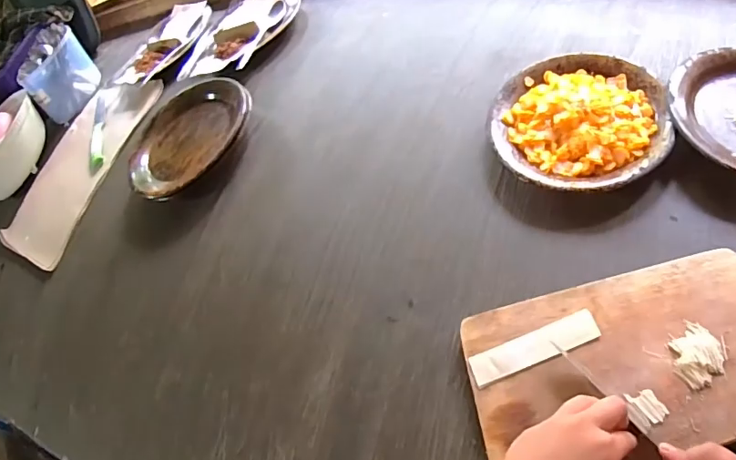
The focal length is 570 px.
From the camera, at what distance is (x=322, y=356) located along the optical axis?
51.1 cm

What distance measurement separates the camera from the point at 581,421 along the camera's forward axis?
1.012ft

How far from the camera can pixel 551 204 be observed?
0.51 meters

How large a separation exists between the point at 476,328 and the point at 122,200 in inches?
23.39

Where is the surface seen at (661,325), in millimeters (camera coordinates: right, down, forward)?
(224, 73, 388)

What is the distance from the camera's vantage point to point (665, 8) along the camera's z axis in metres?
0.61

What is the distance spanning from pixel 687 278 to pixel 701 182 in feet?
0.37

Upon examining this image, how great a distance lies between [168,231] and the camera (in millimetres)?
706

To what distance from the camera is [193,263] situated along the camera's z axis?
0.65 m

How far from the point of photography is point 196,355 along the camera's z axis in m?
0.58

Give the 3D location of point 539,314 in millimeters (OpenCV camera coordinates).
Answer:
(136, 67, 431)

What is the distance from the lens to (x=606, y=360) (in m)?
0.39

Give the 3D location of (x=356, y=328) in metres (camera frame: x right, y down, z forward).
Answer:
(-0.012, 0.088, 0.514)

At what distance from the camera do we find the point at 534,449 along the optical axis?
1.003 feet
